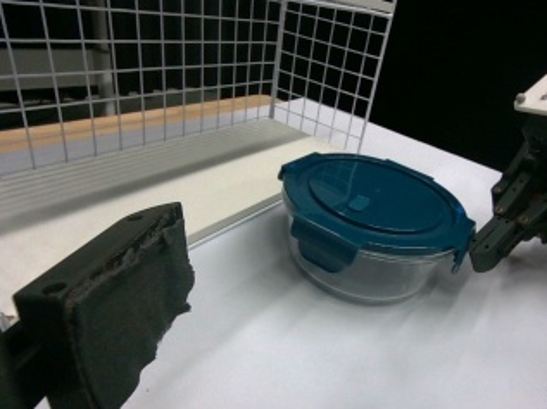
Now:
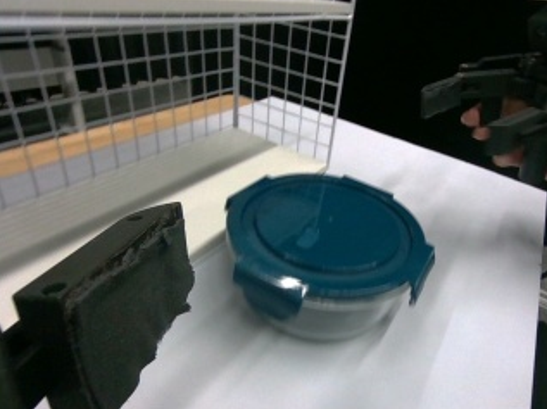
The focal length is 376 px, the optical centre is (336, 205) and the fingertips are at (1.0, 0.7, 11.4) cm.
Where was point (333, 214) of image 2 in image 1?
[380, 187]
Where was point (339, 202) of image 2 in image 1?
[384, 178]
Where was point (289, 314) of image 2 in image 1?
[342, 266]
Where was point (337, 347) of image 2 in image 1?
[380, 310]
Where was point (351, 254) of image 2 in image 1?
[399, 219]
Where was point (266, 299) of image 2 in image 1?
[321, 251]
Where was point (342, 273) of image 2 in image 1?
[392, 232]
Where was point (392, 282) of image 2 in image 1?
[438, 246]
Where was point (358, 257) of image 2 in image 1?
[406, 222]
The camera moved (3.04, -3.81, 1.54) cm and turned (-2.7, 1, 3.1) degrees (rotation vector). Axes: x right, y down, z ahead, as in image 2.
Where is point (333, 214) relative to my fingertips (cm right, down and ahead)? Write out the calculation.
Same point in image 1: (380, 187)
Lens distortion: small
With the camera's turn undone = (380, 187) rotated by (2.7, -1, -3.1) degrees = (372, 167)
Parallax in y = 167 - 214 = -47 px
Pixels from centre = 167 - 205 = -38 px
Depth = (focal length * move down - pixels from centre * move ahead) / parallax = (376 * (-3.81) - (-38) * 1.54) / (-47) = (-1432.56 - (-58.52)) / (-47) = -1374.04 / (-47) = 29.2 cm
Right of the camera = (x - centre x) * depth / focal length = (333 - 336) * 29.2 / 376 = -0.2 cm
Down from the camera = (y - centre y) * depth / focal length = (214 - 205) * 29.2 / 376 = 0.7 cm
Offset = (right, down, depth) - fingertips = (-0.2, 0.7, 29.2) - (1.0, 0.7, 11.4) = (-1.2, 0.0, 17.8) cm
Would the fingertips close on that exact spot? no
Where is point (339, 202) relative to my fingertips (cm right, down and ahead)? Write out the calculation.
Same point in image 1: (384, 178)
Lens distortion: small
With the camera's turn undone = (384, 178) rotated by (2.7, -1, -3.1) degrees = (376, 158)
Parallax in y = 158 - 202 = -44 px
Pixels from centre = 158 - 205 = -47 px
Depth = (focal length * move down - pixels from centre * move ahead) / parallax = (376 * (-3.81) - (-47) * 1.54) / (-44) = (-1432.56 - (-72.38)) / (-44) = -1360.18 / (-44) = 30.9 cm
Right of the camera = (x - centre x) * depth / focal length = (339 - 336) * 30.9 / 376 = 0.2 cm
Down from the camera = (y - centre y) * depth / focal length = (202 - 205) * 30.9 / 376 = -0.2 cm
Offset = (right, down, depth) - fingertips = (0.2, -0.2, 30.9) - (1.0, 0.7, 11.4) = (-0.8, -0.9, 19.5) cm
Would the fingertips close on that exact spot? no
